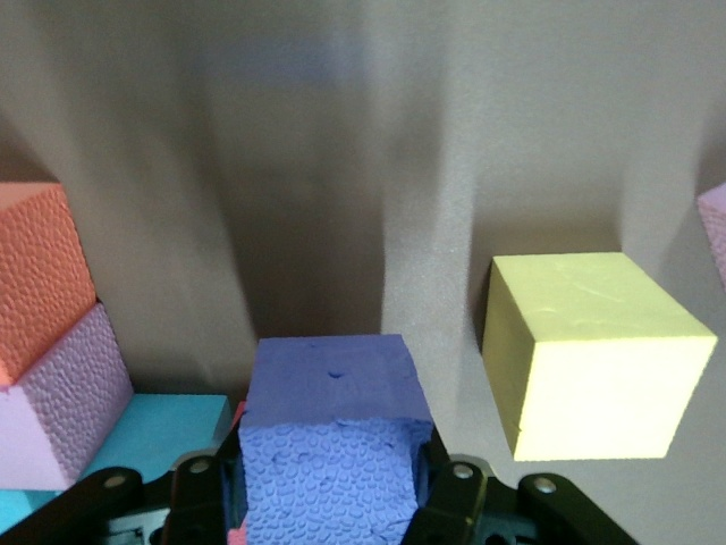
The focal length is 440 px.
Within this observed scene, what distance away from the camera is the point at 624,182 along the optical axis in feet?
0.60

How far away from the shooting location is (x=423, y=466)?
12.5cm

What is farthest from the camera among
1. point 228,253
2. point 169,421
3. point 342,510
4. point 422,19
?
point 169,421

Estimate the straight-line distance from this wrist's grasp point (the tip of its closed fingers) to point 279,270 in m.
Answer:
0.08

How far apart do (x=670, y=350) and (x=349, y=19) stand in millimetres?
157

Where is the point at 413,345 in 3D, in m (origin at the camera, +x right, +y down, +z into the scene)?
(0.024, 0.035, 0.223)

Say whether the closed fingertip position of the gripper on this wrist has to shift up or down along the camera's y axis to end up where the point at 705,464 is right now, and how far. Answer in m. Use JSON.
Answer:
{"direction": "down", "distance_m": 0.052}

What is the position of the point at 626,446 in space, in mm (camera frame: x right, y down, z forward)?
(100, 65, 167)

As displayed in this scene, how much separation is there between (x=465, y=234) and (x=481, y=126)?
0.05 metres

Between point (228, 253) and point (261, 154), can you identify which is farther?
point (228, 253)

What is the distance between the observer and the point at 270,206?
0.615 feet

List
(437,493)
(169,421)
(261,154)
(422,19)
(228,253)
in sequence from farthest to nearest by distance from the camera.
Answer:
(169,421), (228,253), (261,154), (422,19), (437,493)

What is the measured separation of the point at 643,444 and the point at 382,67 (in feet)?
0.57

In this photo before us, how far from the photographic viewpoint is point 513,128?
171mm

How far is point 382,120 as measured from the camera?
0.558 ft

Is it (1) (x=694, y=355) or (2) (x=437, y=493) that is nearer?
(2) (x=437, y=493)

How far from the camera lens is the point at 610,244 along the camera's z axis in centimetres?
19.5

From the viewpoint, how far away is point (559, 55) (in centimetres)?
15.9

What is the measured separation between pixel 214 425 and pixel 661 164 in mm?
235

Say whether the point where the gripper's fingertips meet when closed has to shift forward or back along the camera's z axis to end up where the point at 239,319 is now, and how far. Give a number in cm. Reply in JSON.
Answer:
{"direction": "forward", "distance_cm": 5.2}

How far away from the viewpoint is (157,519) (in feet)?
0.34

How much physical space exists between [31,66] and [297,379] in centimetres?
15.1

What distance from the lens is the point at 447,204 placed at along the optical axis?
0.19 m

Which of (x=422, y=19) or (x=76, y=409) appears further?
(x=76, y=409)

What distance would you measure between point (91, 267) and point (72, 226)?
22mm

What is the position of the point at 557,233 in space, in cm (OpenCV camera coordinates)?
(8.4, -1.9, 19.3)

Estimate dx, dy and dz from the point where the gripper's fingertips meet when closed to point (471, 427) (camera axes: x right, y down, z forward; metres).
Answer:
(0.070, 0.024, 0.087)
